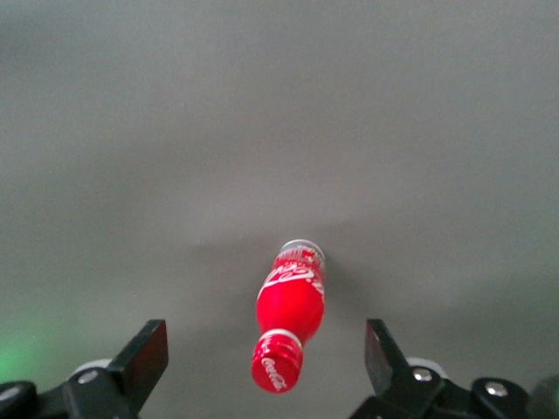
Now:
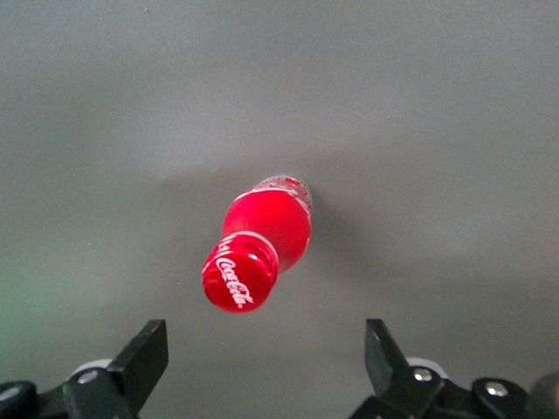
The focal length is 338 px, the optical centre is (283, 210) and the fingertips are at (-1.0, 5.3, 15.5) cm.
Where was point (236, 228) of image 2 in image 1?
[270, 321]
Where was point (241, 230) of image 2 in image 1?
[275, 325]
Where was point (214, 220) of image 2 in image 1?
[242, 277]
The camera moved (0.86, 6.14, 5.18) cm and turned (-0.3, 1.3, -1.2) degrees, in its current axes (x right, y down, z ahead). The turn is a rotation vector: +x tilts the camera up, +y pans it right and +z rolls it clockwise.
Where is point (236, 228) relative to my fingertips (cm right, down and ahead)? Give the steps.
In image 1: (270, 321)
Lens distortion: small
Without the rotation = (270, 321) rotated by (0.3, -1.3, 1.2) degrees = (260, 319)
Parallax in y = 319 - 228 = 91 px
Pixels from centre = 319 - 210 = 109 px
Depth = (focal length × move down - pixels from centre × move ahead) / parallax = (338 × 6.14 - 109 × 5.18) / 91 = (2075.32 - 564.62) / 91 = 1510.7 / 91 = 16.6 cm
Right of the camera = (x - centre x) × depth / focal length = (236 - 283) × 16.6 / 338 = -2.3 cm
Down from the camera = (y - centre y) × depth / focal length = (228 - 210) × 16.6 / 338 = 0.9 cm
From the fingertips = (right, down, depth) - fingertips = (-2.3, 0.9, 16.6) - (-1.0, 5.3, 15.5) = (-1.3, -4.4, 1.1) cm
Would the fingertips close on that exact spot? no
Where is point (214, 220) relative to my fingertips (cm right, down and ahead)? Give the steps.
In image 1: (242, 277)
Lens distortion: small
Without the rotation = (242, 277) rotated by (0.3, -1.3, 1.2) degrees = (233, 274)
Parallax in y = 274 - 220 = 54 px
Pixels from centre = 274 - 210 = 64 px
Depth = (focal length × move down - pixels from centre × move ahead) / parallax = (338 × 6.14 - 64 × 5.18) / 54 = (2075.32 - 331.52) / 54 = 1743.8 / 54 = 32.3 cm
Right of the camera = (x - centre x) × depth / focal length = (214 - 283) × 32.3 / 338 = -6.6 cm
Down from the camera = (y - centre y) × depth / focal length = (220 - 210) × 32.3 / 338 = 1.0 cm
From the fingertips = (right, down, depth) - fingertips = (-6.6, 1.0, 32.3) - (-1.0, 5.3, 15.5) = (-5.6, -4.3, 16.8) cm
Would the fingertips close on that exact spot? no
